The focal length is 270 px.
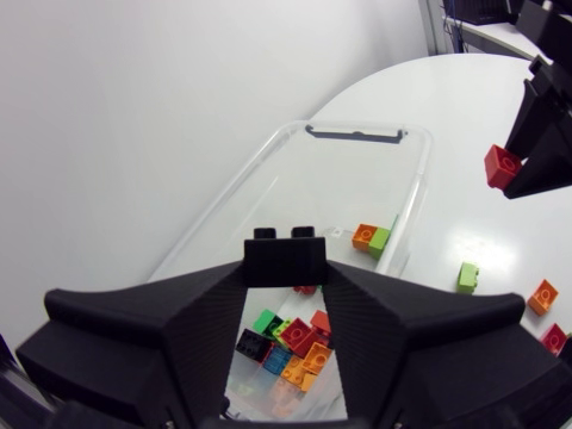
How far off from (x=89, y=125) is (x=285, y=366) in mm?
452

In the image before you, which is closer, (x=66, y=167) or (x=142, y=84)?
(x=66, y=167)

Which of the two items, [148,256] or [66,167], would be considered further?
[148,256]

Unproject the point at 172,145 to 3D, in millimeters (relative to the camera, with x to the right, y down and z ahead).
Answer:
(-212, -125, 459)

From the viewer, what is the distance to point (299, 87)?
630 millimetres

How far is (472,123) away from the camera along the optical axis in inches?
17.21

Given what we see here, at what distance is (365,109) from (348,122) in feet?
1.224

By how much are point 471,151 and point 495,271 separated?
0.776 ft

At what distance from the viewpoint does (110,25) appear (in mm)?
289

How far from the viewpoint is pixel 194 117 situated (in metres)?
0.471

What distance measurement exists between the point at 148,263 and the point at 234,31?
50.8 centimetres

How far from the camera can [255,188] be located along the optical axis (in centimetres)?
30.0

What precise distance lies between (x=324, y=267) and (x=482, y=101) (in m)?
0.629

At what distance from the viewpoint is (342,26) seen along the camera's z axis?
25.90 inches

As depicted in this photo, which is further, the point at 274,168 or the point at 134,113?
the point at 134,113

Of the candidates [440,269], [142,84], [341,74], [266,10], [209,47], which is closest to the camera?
[440,269]

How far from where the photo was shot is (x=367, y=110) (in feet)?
1.967

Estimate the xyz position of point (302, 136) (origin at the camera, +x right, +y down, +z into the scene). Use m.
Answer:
(0.020, -0.095, 0.321)

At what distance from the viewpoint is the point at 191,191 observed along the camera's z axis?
519mm

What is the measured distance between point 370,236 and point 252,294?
17.2 centimetres

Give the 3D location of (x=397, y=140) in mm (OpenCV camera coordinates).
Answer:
(113, -74, 250)

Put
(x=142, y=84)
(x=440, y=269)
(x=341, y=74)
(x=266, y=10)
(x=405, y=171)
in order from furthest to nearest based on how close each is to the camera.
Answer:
(x=341, y=74)
(x=266, y=10)
(x=142, y=84)
(x=440, y=269)
(x=405, y=171)

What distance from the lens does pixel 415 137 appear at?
0.233 meters
